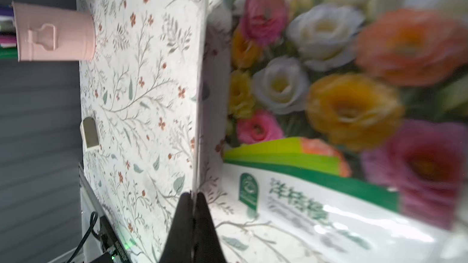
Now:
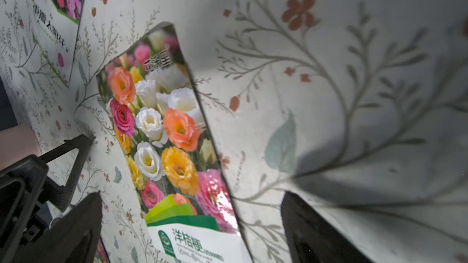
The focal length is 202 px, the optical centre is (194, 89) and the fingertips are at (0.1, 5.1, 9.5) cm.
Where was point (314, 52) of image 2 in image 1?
out of view
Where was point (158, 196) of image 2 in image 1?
[271, 133]
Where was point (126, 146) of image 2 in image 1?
[248, 57]
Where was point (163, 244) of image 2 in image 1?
[242, 189]
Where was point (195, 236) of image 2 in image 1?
[321, 201]
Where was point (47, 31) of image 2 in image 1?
out of view
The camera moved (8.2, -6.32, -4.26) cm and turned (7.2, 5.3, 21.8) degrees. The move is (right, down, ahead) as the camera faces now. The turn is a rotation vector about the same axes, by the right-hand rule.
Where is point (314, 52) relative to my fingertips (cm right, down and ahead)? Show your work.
Same point in image 1: out of view, so can't triangulate
Depth by eye ≈ 8.2 cm
Right of the camera = (x − centre x) × depth ÷ focal length = (314 − 194) × 8.2 ÷ 202 = 4.9 cm
Down from the camera = (y − centre y) × depth ÷ focal length = (52 − 89) × 8.2 ÷ 202 = -1.5 cm
From the fingertips = (right, down, depth) − fingertips = (4.9, -1.5, 8.2) − (0.1, 5.1, 9.5) = (4.8, -6.6, -1.3) cm
Between the fingers? no
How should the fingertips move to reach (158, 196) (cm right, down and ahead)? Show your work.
Same point in image 1: (271, 133)
Lens distortion: small
Corrected for the turn = (271, 133) rotated by (-7.2, -5.3, -21.8) degrees = (268, 129)
Shift in x = 268 − 158 = 110 px
Pixels from centre = 268 − 194 = 74 px
Depth = (focal length × move right − pixels from centre × move ahead) ÷ shift = (202 × 8.2 − 74 × (-4.26)) ÷ 110 = (1656.4 − (-315.24)) ÷ 110 = 1971.64 ÷ 110 = 17.9 cm
Right of the camera ≈ -3.2 cm
Down from the camera ≈ 8.9 cm
From the fingertips = (right, down, depth) − fingertips = (-3.2, 8.9, 17.9) − (0.1, 5.1, 9.5) = (-3.3, 3.8, 8.4) cm
Between the fingers? no
